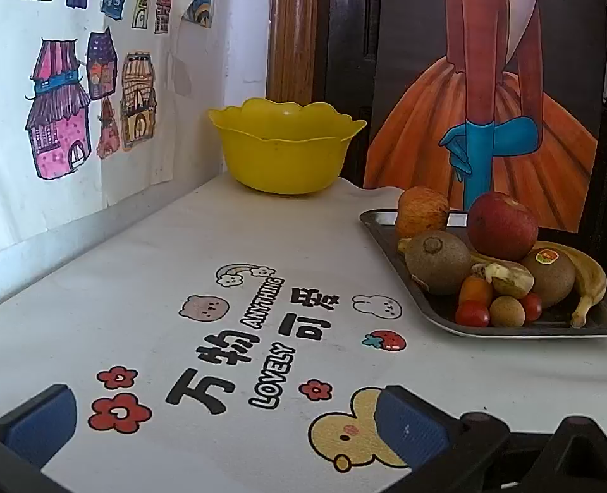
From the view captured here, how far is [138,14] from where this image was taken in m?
0.420

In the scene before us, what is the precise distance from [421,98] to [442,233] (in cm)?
67.7

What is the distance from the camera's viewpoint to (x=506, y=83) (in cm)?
94.7

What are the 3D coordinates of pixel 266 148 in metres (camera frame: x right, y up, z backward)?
(-0.045, 0.124, -0.587)

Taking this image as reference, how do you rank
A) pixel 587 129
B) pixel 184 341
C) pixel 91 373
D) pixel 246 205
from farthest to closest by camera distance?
pixel 587 129 > pixel 246 205 > pixel 184 341 > pixel 91 373

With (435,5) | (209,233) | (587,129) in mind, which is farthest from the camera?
(587,129)

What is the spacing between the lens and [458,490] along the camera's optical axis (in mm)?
66

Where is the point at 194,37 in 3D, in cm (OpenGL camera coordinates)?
(-13.8, 28.5, -57.9)

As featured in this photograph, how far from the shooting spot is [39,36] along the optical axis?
0.921ft

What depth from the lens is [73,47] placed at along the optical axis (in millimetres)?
322

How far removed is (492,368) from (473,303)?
6.2cm

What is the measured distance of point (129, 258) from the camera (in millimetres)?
389

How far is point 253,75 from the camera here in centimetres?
74.6

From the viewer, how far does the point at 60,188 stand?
33.3 cm

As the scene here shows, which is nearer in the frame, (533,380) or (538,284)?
(533,380)

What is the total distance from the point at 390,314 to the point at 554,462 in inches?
11.27

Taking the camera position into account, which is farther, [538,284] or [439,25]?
[439,25]

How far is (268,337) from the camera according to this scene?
0.980ft

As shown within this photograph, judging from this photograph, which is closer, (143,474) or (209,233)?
(143,474)

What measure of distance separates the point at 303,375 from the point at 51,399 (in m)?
0.179

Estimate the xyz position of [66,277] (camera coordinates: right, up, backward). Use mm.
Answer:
(-184, -23, -334)

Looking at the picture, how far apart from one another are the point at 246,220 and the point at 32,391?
35.3cm

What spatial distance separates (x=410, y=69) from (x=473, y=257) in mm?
693
